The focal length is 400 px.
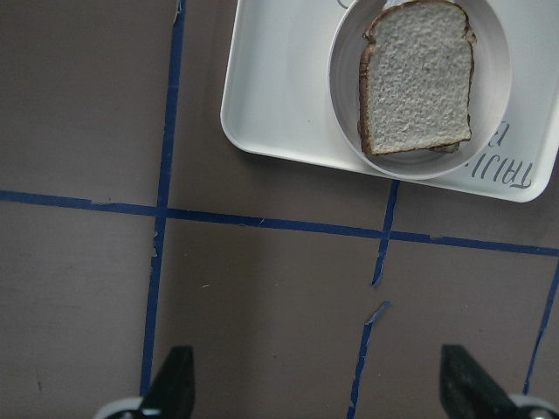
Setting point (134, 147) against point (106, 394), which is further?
point (106, 394)

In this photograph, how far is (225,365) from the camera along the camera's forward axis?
445mm

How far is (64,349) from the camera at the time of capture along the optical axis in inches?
16.06

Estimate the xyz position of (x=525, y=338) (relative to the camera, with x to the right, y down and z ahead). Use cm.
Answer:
(31.4, 16.4, 52.0)

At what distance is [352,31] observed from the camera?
0.401 meters

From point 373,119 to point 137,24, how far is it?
23.3 cm

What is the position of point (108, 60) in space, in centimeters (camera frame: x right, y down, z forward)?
(-15.6, -13.6, 36.5)

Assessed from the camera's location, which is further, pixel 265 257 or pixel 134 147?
pixel 265 257

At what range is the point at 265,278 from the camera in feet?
1.424

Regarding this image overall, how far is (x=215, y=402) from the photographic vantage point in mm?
452

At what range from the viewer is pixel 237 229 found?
1.372ft

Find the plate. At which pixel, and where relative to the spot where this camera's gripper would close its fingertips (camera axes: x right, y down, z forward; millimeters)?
[342, 87], offset (49, -181, 246)

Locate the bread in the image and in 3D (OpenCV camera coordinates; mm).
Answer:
[418,78], at (130, -127, 385)

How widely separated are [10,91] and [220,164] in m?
0.194

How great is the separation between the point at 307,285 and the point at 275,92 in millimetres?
205

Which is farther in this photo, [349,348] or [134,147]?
[349,348]

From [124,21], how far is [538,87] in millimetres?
441

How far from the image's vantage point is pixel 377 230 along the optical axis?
44.8 cm

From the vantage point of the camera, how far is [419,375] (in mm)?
494
